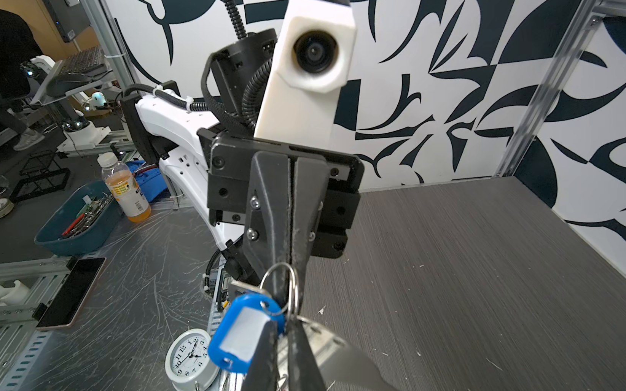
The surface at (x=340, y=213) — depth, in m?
0.180 m
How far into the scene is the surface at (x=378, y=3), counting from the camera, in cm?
54.7 cm
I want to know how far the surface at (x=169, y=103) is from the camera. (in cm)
38.2 cm
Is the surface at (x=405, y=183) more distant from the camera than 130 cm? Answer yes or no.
no
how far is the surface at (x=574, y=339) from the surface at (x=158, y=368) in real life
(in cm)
73.4 cm
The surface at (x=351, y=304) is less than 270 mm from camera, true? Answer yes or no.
no
